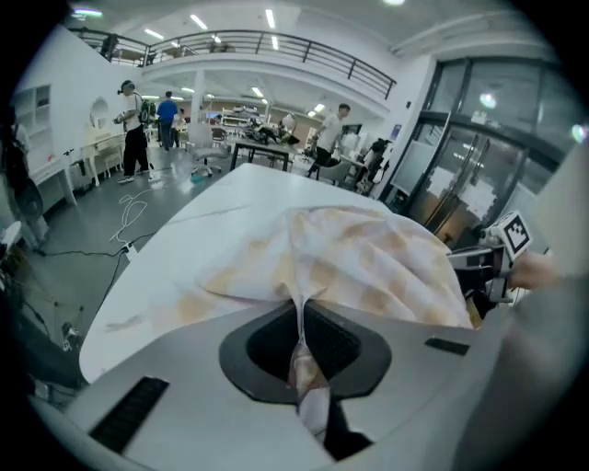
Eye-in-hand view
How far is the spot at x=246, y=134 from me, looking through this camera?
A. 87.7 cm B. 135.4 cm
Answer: B
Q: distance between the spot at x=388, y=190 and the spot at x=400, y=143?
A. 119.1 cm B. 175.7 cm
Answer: A
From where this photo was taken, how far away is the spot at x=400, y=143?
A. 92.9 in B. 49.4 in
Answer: A
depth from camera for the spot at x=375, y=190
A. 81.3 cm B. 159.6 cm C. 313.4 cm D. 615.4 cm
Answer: C
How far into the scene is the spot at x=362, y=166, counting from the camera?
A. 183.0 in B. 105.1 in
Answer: B
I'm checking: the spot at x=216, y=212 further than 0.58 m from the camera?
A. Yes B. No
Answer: B
